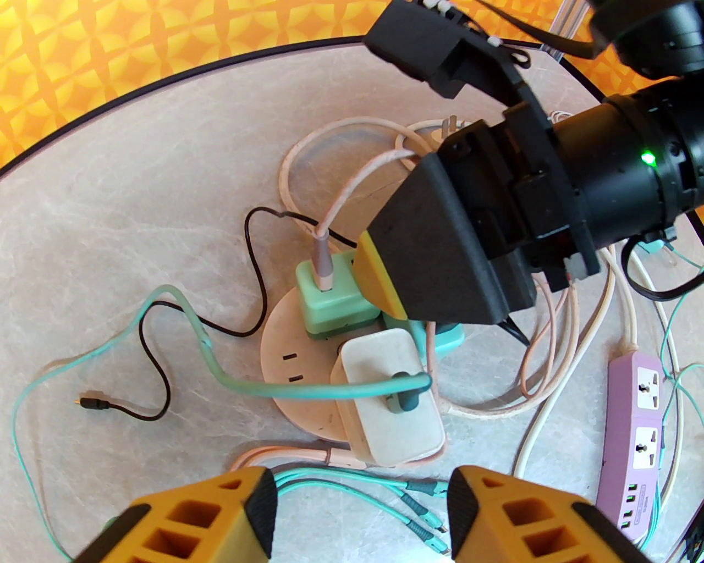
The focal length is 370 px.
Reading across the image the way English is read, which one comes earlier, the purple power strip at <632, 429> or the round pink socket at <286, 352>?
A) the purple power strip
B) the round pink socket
B
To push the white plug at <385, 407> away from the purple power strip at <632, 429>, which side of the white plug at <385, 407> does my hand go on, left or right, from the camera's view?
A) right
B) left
A
